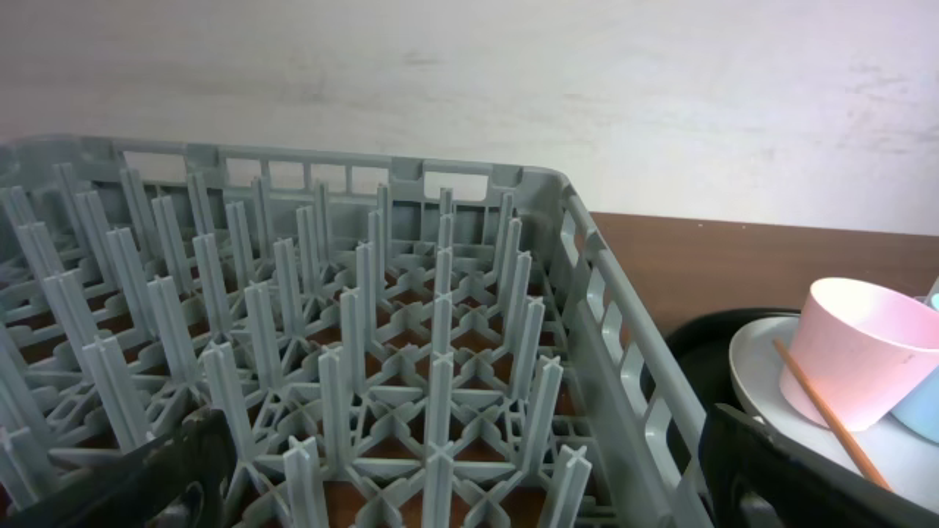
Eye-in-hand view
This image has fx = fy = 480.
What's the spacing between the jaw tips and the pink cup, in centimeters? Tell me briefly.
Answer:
About 29.8 centimeters.
